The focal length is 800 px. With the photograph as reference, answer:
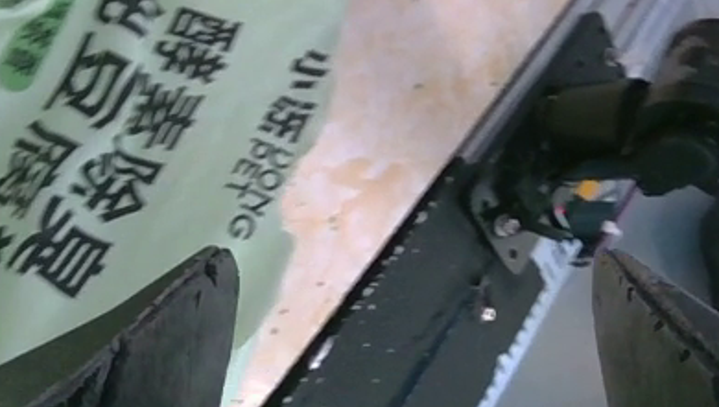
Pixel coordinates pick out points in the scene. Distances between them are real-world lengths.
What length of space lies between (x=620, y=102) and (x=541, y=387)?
190 mm

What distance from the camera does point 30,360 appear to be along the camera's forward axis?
96mm

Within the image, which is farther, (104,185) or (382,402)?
(382,402)

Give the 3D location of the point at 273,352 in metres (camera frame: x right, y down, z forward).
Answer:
(-0.038, 0.068, 0.370)

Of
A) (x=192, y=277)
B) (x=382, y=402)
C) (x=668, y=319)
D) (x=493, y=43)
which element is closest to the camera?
(x=668, y=319)

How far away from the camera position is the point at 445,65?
450 mm

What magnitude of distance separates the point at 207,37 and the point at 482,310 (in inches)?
10.40

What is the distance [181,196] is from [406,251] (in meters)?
0.202

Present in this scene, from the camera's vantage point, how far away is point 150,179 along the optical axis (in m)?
0.240

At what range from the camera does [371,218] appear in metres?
0.411

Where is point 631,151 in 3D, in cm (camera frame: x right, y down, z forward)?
(15.0, -2.9, 42.9)

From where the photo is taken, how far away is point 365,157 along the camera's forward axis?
1.337 ft

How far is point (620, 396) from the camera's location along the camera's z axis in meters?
0.129

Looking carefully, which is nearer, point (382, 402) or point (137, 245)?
point (137, 245)

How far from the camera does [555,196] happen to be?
1.635 ft

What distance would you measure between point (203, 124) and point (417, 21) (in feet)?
0.692

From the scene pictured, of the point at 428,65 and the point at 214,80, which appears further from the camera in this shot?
the point at 428,65

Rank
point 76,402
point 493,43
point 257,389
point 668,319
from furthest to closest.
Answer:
point 493,43, point 257,389, point 668,319, point 76,402

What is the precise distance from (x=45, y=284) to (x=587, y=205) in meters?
0.398

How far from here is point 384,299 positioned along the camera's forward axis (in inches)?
16.33

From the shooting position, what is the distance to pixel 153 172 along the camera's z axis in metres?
0.241

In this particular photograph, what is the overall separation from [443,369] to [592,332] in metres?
0.161

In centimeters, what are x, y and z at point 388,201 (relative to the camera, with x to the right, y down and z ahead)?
(1.5, -0.1, 42.0)
